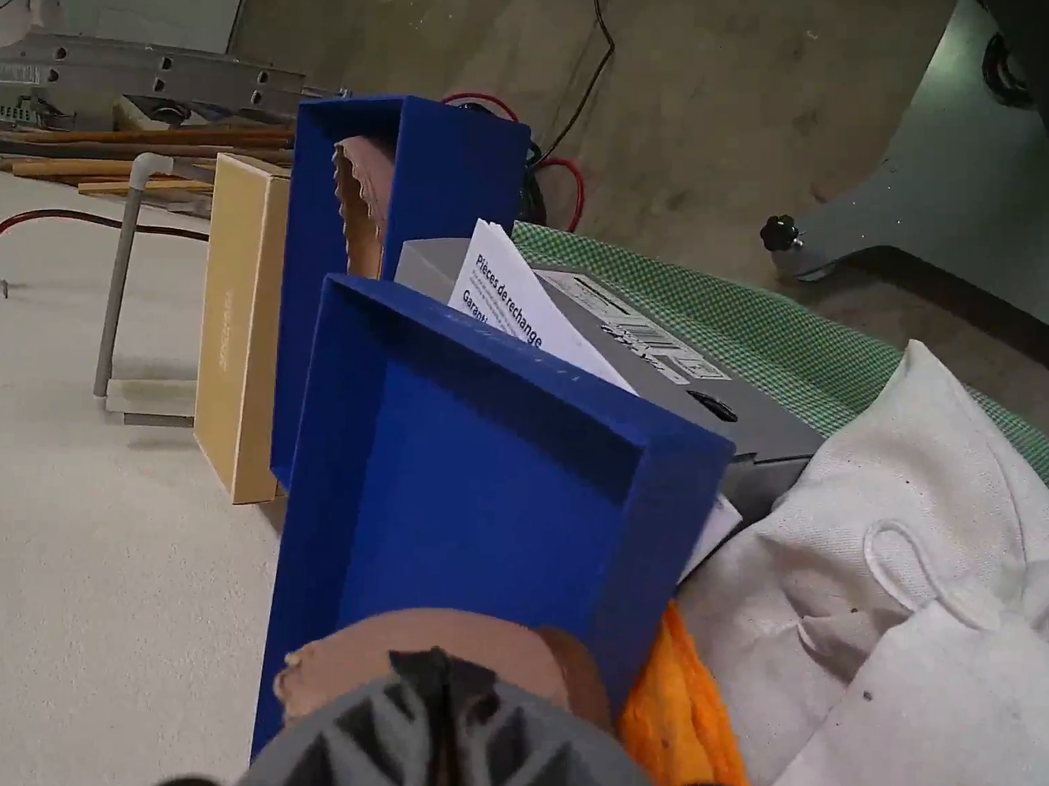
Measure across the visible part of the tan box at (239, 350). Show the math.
Real size ≈ 28.8 cm
Opposite edges: (234, 503), (246, 159)
Apparent size = √((246 - 234)² + (503 - 159)²) = 344 px
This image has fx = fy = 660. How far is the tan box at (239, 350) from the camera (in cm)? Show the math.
Depth = focal length × real size / apparent size = 660 × 28.8 / 344 = 55.3 cm
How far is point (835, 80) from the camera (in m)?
1.039
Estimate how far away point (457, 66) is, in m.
1.926
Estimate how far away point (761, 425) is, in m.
0.250
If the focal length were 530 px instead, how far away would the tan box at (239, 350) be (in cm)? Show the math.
Depth = focal length × real size / apparent size = 530 × 28.8 / 344 = 44.4 cm
